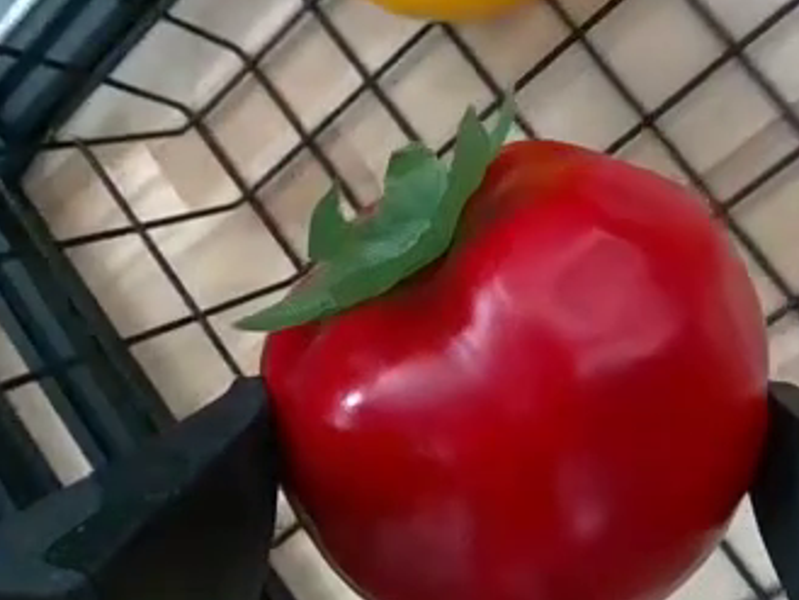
What's the minimum gripper opening that fits around the tomato, in metres? Tell me briefly. Around 0.061 m across.
